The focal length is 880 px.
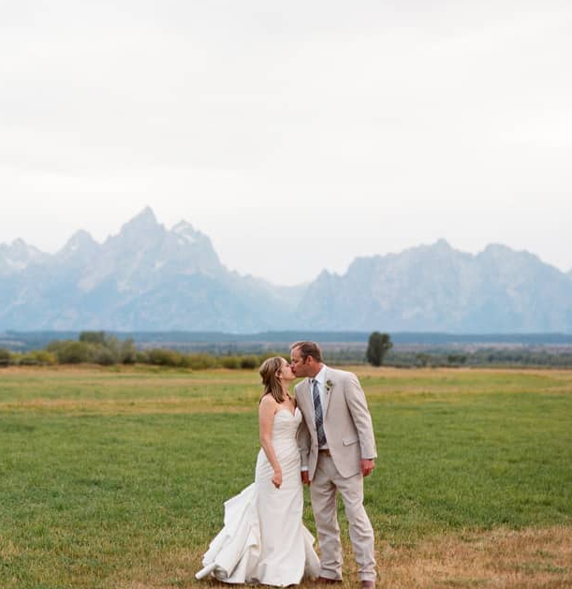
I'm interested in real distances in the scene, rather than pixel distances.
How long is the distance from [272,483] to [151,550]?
2.76 meters

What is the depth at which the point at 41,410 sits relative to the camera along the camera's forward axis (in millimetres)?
36926

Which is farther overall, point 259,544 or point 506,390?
point 506,390

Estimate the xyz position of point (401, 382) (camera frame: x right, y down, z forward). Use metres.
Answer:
(8.52, 6.52, 64.82)

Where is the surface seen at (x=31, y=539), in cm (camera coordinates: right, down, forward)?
(-370, 356, 1271)

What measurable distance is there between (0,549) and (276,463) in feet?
14.9

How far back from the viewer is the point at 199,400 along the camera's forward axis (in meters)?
43.4

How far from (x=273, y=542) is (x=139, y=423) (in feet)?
71.3

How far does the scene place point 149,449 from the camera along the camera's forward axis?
24.0 metres

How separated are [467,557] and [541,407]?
28221 millimetres

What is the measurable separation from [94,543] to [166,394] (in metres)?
35.3

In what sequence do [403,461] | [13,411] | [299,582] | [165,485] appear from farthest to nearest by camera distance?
[13,411] > [403,461] > [165,485] > [299,582]

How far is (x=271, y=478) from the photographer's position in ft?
34.0

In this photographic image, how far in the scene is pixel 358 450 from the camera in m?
10.3

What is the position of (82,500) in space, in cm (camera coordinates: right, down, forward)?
(-372, 378, 1606)

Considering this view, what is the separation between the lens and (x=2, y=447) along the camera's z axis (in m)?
23.9

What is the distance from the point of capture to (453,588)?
9986mm

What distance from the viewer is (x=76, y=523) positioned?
13.9 meters

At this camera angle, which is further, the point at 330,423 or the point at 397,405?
the point at 397,405

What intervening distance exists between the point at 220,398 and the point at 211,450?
21225 mm

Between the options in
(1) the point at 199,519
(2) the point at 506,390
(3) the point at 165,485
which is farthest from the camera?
(2) the point at 506,390

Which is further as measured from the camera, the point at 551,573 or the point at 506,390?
the point at 506,390

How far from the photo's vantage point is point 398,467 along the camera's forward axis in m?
20.6
